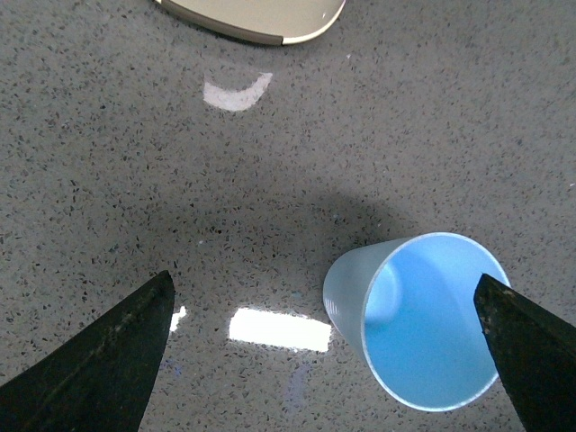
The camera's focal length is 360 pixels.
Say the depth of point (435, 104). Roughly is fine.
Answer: approx. 26 centimeters
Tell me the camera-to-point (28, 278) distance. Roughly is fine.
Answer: approx. 19 centimeters
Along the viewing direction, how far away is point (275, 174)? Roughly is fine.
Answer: approx. 23 centimeters
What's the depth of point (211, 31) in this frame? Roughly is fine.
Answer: approx. 22 centimeters
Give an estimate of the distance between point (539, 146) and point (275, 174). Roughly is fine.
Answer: approx. 21 centimeters
